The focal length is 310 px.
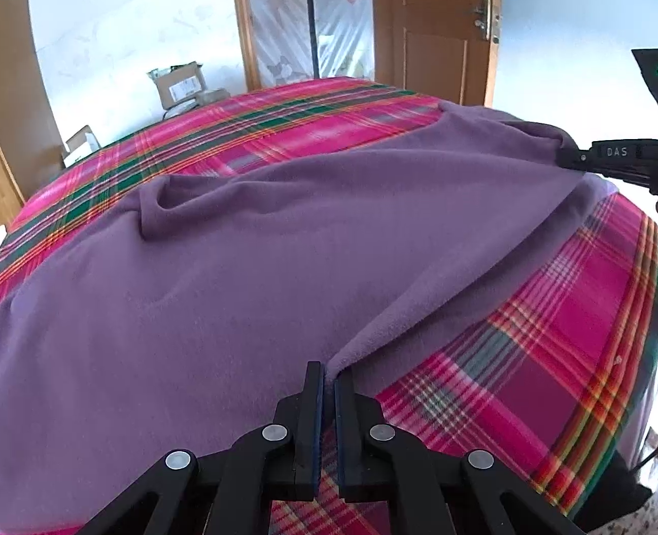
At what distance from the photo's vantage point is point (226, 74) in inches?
45.21

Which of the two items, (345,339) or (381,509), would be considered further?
(345,339)

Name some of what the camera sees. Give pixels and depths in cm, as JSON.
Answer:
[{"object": "purple fleece garment", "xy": [241, 265], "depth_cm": 16.4}, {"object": "bed", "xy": [511, 375], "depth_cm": 12.5}]

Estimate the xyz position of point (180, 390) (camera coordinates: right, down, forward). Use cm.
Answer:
(-6.4, 5.1, 11.6)

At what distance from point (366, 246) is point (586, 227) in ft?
0.67

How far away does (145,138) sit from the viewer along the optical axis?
44.8 centimetres

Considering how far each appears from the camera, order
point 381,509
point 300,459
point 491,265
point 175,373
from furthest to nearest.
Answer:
point 491,265, point 175,373, point 381,509, point 300,459

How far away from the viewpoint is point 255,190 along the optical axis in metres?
0.20

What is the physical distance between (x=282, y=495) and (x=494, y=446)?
0.10 metres

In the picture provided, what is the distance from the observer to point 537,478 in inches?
3.51

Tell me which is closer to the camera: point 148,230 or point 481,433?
point 481,433

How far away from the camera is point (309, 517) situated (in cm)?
9.1

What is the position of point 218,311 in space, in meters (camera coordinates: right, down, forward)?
(-0.053, 0.021, 0.144)

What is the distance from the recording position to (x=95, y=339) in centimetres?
13.7

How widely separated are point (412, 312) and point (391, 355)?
0.072 ft

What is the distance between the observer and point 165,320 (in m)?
0.14

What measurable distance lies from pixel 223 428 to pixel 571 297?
0.20 m

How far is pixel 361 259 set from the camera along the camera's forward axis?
6.51 inches
